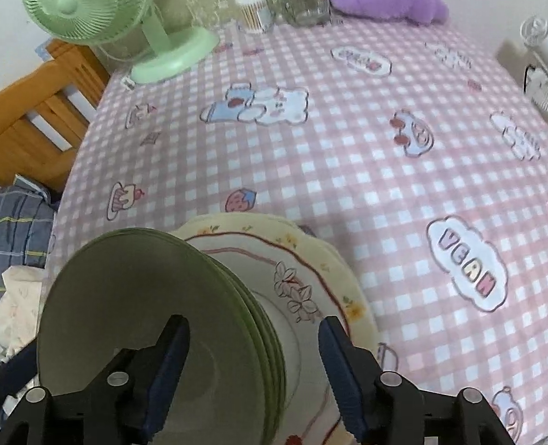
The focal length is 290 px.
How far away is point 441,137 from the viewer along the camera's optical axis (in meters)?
0.272

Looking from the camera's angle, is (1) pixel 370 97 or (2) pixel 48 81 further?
(2) pixel 48 81

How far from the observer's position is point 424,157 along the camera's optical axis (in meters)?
0.264

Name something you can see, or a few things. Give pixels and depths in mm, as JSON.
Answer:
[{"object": "cream plates", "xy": [303, 283], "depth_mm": 179}]

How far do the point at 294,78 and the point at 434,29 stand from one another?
1.036 ft

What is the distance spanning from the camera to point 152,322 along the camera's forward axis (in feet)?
0.433

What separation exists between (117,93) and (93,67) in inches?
6.58

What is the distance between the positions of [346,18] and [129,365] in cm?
57.7

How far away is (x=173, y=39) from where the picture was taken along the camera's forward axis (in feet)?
1.465

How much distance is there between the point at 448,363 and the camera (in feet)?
0.580

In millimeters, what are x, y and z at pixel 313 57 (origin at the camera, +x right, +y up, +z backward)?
(60, 240, -372)

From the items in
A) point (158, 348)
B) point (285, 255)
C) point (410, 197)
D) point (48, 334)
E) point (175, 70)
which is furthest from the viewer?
point (175, 70)

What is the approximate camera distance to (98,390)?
60 mm

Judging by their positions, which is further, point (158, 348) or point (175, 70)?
point (175, 70)

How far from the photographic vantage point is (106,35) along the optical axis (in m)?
0.311

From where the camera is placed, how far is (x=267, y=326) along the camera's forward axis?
97mm

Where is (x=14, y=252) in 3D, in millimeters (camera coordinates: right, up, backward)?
(-755, -66, -597)

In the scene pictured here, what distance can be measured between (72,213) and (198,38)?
36.0cm
